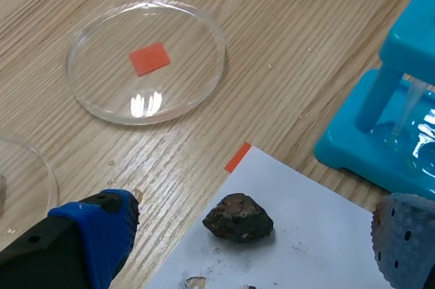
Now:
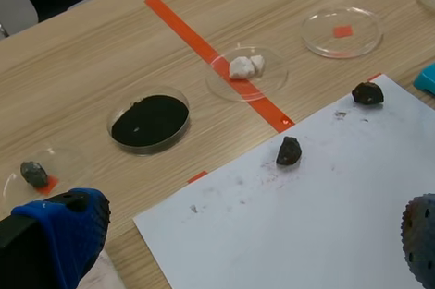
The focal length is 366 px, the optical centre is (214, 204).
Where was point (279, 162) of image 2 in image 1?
out of view
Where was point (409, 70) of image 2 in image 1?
[297, 124]
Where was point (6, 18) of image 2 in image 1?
out of view
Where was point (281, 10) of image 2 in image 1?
[23, 32]
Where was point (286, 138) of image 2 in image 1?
out of view
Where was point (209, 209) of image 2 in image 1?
out of view
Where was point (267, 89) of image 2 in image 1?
hidden
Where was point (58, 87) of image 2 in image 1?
out of view
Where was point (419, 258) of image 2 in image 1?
on the gripper
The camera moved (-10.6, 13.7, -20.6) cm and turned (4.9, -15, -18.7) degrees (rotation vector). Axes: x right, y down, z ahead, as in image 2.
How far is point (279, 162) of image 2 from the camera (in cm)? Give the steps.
Same point in image 1: out of view, so can't triangulate
Depth by eye ~ 32.8 cm
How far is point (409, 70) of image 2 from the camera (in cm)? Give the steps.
Same point in image 1: (297, 124)
Lens distortion: small
Corrected for the turn = (297, 124) rotated by (-4.9, 15, 18.7) degrees = (423, 199)
Shift in y = 199 - 70 = 129 px
Pixels from centre = 199 - 204 = -5 px
Depth = (focal length * move down - pixels from centre * move ahead) / shift = (366 * 13.7 - (-5) * (-20.6)) / 129 = (5014.2 - 103) / 129 = 4911.2 / 129 = 38.1 cm
